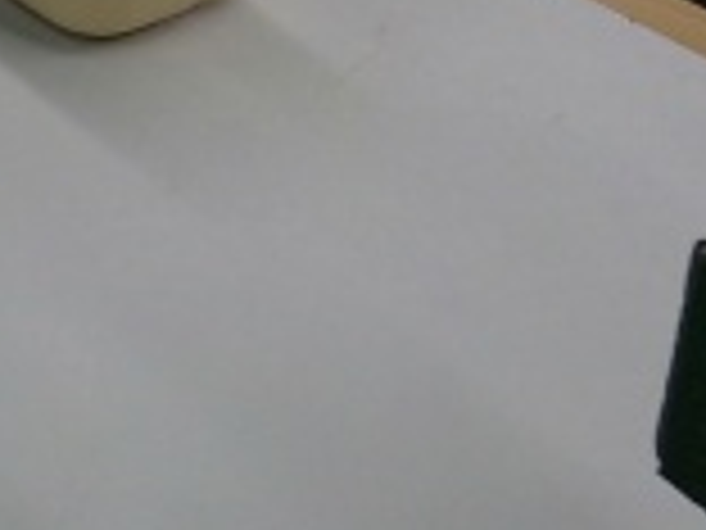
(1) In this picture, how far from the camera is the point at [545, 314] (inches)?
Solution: 10.0 in
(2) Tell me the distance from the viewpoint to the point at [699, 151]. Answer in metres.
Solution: 0.334 m
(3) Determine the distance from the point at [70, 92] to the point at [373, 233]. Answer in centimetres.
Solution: 9.3 cm
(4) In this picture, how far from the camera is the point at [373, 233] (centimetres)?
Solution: 25.9 cm
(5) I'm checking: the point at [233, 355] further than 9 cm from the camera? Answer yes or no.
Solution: yes
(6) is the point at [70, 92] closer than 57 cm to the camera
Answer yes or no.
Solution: yes
